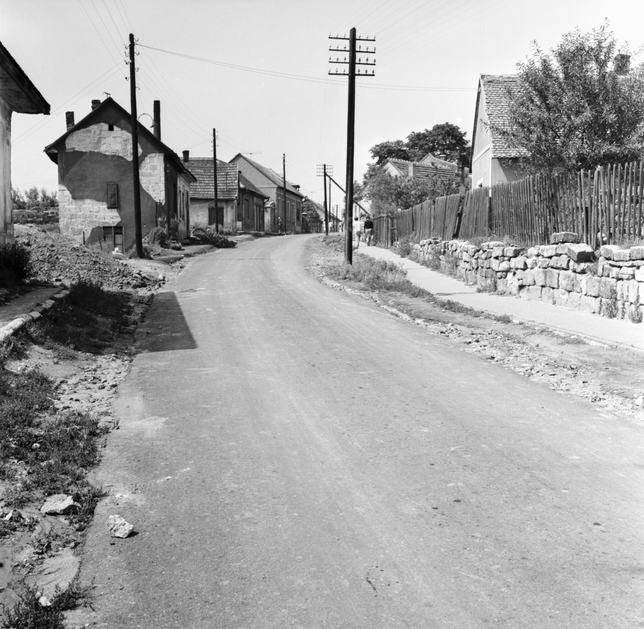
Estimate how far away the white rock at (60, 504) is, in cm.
415.2
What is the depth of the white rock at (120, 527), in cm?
387.9
